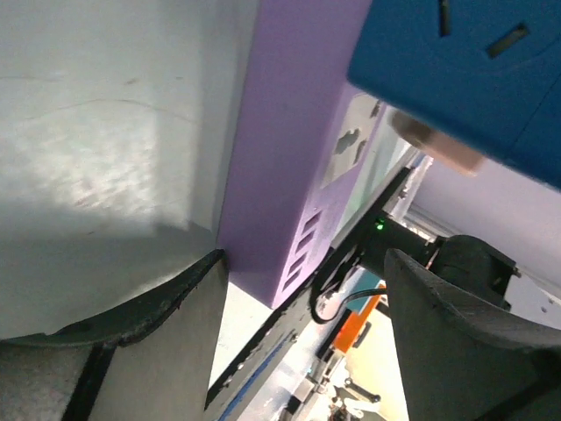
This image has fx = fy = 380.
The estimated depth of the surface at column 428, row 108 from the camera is 8.7 centimeters.
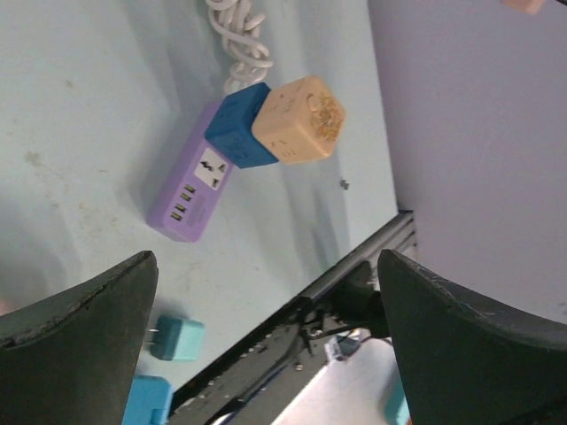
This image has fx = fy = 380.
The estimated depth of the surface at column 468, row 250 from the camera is 79.4 centimeters.
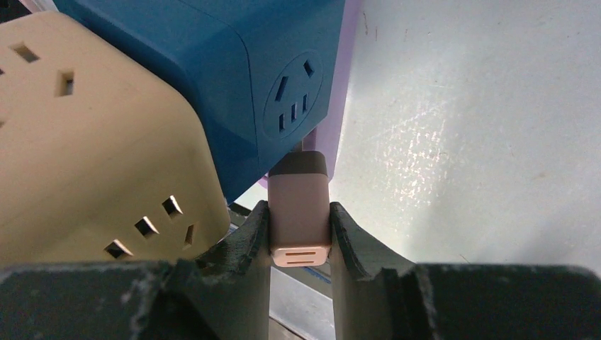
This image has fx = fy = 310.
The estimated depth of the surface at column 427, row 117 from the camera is 15.0 centimeters.
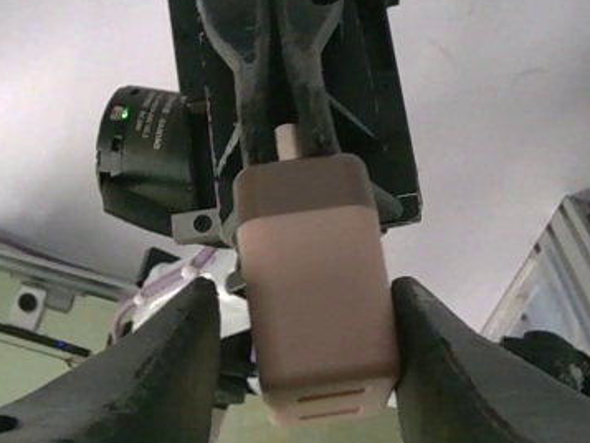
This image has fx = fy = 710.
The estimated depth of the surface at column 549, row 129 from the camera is 78.5 centimeters.
